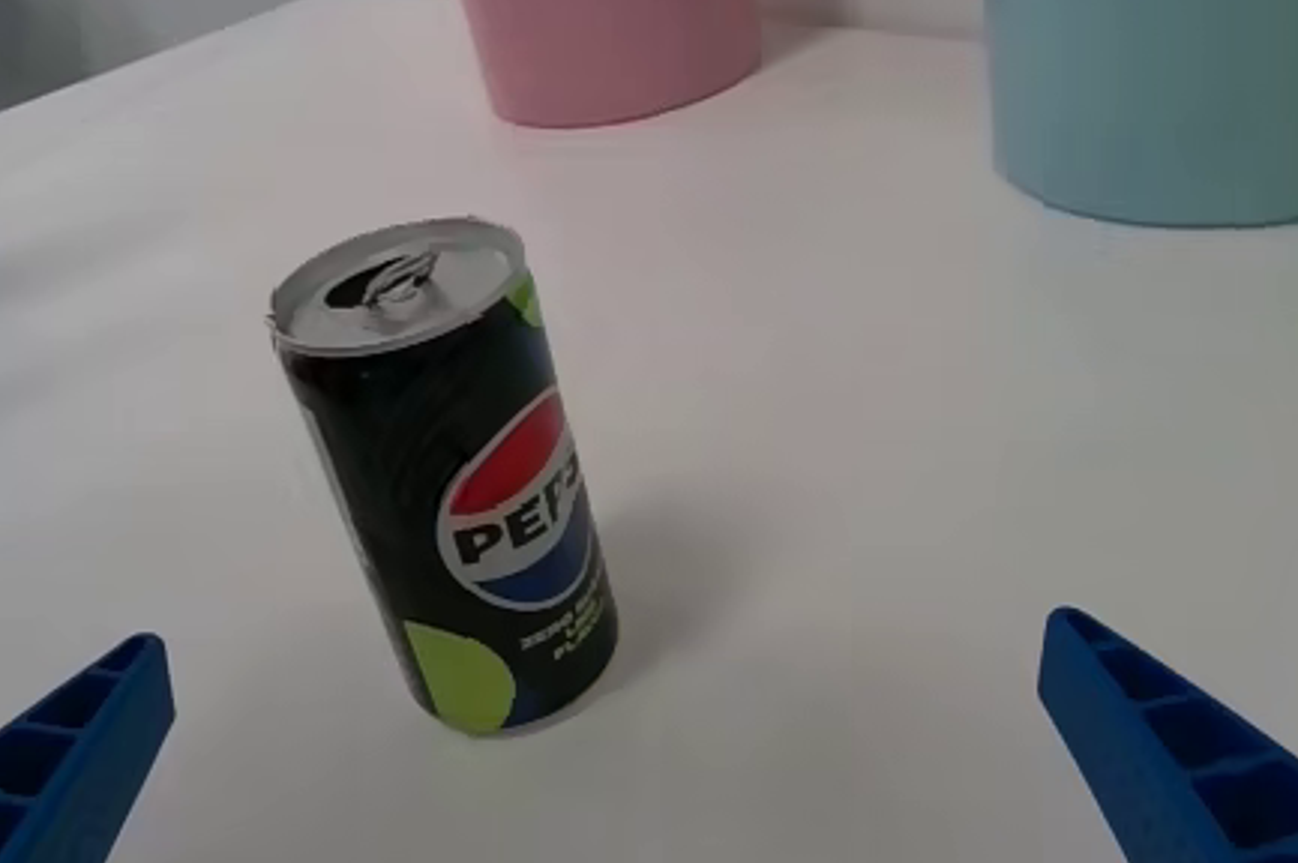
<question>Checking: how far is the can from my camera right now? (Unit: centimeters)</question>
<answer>22.3</answer>
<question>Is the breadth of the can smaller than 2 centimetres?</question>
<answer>no</answer>
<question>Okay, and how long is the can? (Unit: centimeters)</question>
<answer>11.2</answer>
